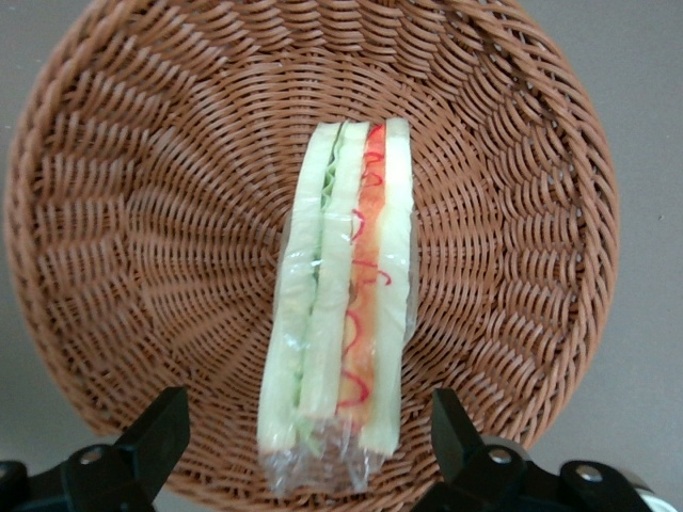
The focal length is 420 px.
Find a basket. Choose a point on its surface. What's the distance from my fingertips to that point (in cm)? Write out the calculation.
Where the fingertips would meet: at (313, 394), depth ~ 16.3 cm
Basket: at (129, 213), depth ~ 24.3 cm
Ahead = object depth - fingertip depth = 24.3 - 16.3 = 8.0 cm
Right of the fingertips ~ -11.4 cm
Down from the fingertips ~ -8.1 cm
Distance = sqrt(ahead**2 + right**2 + down**2) = sqrt(8.0**2 + (-11.4)**2 + (-8.1)**2) = 16.1 cm
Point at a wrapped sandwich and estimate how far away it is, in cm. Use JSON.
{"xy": [342, 300], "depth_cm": 15.0}
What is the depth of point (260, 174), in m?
0.23
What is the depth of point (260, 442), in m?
0.13
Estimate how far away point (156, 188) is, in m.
0.24
